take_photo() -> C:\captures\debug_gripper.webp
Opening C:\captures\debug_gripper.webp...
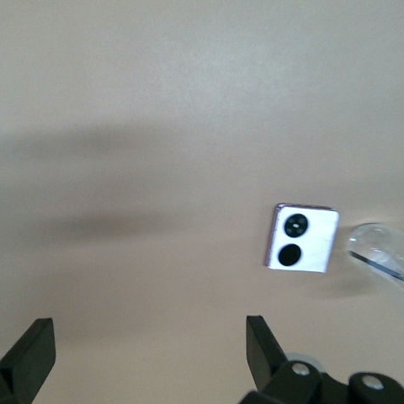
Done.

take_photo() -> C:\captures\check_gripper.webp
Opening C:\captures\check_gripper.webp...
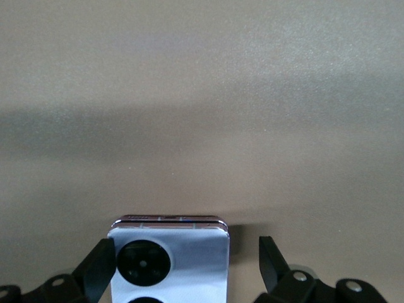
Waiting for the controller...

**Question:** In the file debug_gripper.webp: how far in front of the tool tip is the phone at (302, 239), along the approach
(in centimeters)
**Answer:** Around 23.9 centimeters forward.

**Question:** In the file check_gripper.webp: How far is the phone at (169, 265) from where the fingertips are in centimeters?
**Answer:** It's 2.1 centimeters.

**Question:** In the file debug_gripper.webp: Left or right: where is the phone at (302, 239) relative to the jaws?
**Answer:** Right, I think.

